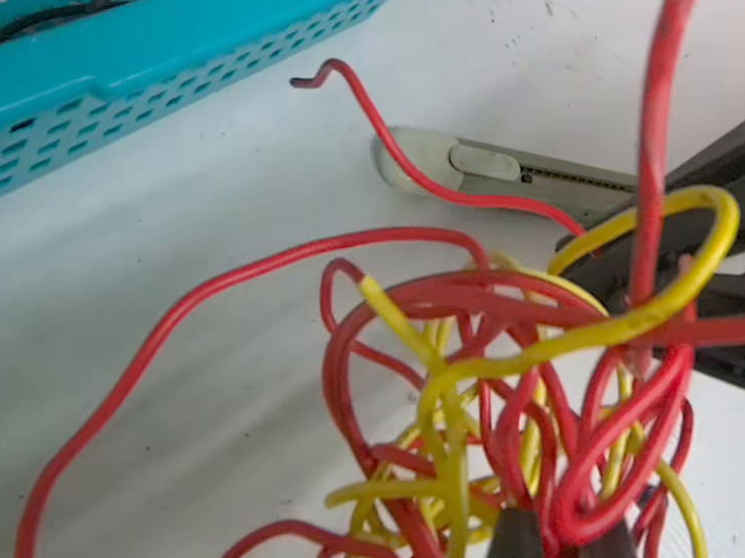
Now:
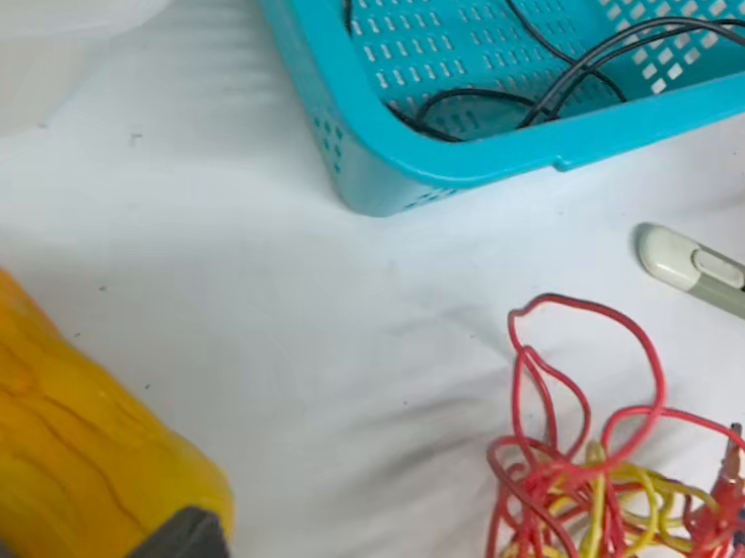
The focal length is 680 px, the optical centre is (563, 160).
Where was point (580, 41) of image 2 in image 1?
out of view
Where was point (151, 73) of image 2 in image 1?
out of view
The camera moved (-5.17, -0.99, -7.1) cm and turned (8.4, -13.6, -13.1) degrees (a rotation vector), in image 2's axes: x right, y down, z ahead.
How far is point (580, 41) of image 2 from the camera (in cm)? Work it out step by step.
In image 1: out of view, so can't triangulate
Estimated depth ~ 41.4 cm
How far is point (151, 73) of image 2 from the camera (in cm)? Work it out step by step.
In image 1: out of view, so can't triangulate
Estimated depth ~ 27.6 cm
